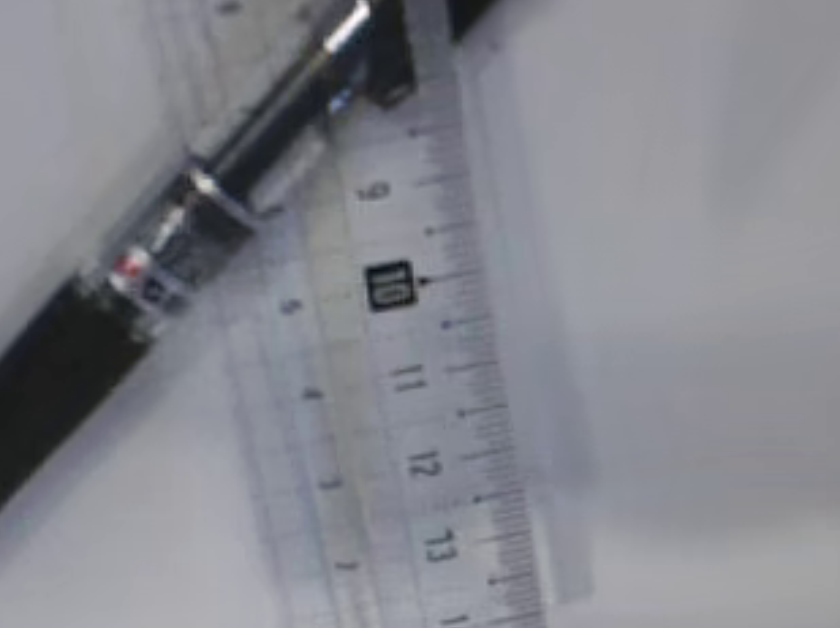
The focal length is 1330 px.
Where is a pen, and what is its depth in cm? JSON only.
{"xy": [93, 333], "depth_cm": 14.4}
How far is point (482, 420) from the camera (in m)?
0.152
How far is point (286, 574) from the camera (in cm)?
15.3
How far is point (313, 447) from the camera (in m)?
0.152
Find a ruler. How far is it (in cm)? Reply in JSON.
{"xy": [357, 319], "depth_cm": 14.9}
